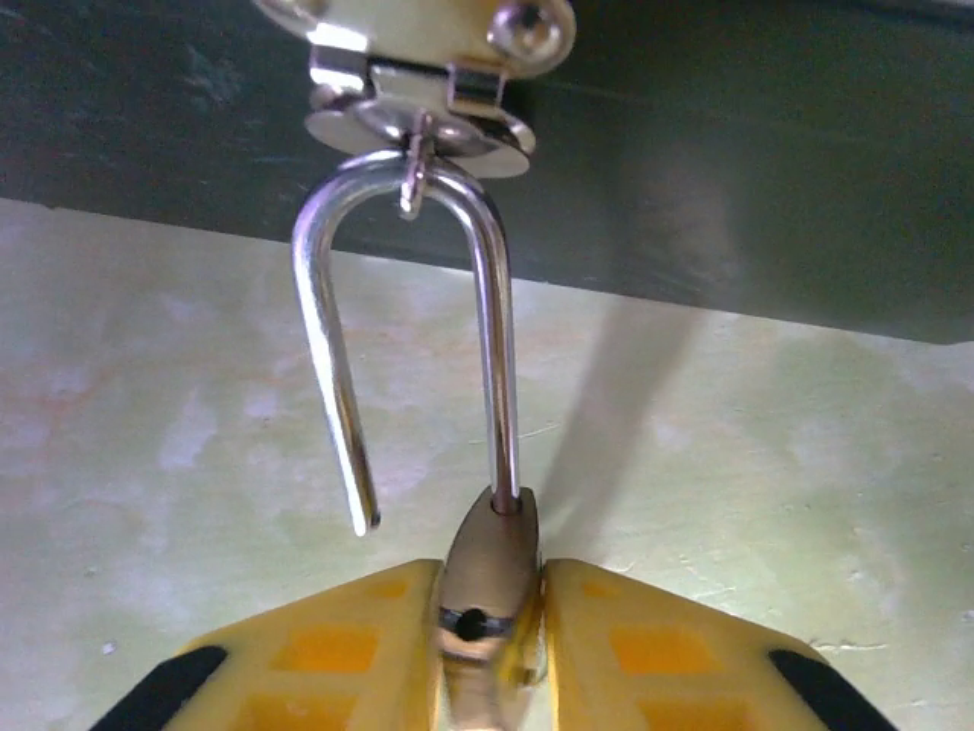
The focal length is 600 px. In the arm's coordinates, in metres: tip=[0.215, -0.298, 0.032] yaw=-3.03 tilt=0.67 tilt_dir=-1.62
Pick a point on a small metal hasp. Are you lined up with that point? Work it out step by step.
Small metal hasp: pixel (419, 130)
Going straight down, the gripper lands at: (493, 552)
Gap right in the picture: about -0.012 m
Gap up in the picture: about 0.046 m
Picture right, in the arm's axes = (cos(yaw), sin(yaw)) = (cos(-3.03), sin(-3.03)) = (-0.994, -0.111)
Picture up, in the arm's axes = (-sin(yaw), cos(yaw)) = (0.111, -0.994)
Move = gap right * picture right + gap up * picture up = -0.012 * (-0.994, -0.111) + 0.046 * (0.111, -0.994) = (0.017, -0.044) m
Goal = tip + move = (0.215, -0.298) + (0.017, -0.044) = (0.232, -0.342) m
Distance to move = sqrt(0.017^2 + (-0.044)^2) = 0.047 m
Lined up (within 0.02 m)? 0.047 >= 0.02, so no
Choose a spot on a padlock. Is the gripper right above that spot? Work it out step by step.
Padlock: pixel (492, 549)
Going straight down, the gripper lands at: (493, 552)
Gap right in the picture: about -0.002 m
Gap up in the picture: about 0.002 m
Picture right, in the arm's axes = (cos(yaw), sin(yaw)) = (cos(-3.03), sin(-3.03)) = (-0.994, -0.111)
Picture up, in the arm's axes = (-sin(yaw), cos(yaw)) = (0.111, -0.994)
Move = gap right * picture right + gap up * picture up = -0.002 * (-0.994, -0.111) + 0.002 * (0.111, -0.994) = (0.002, -0.002) m
Goal = tip + move = (0.215, -0.298) + (0.002, -0.002) = (0.217, -0.300) m
Distance to move = sqrt(0.002^2 + (-0.002)^2) = 0.003 m
Lined up (within 0.02 m)? 0.003 < 0.02, so yes
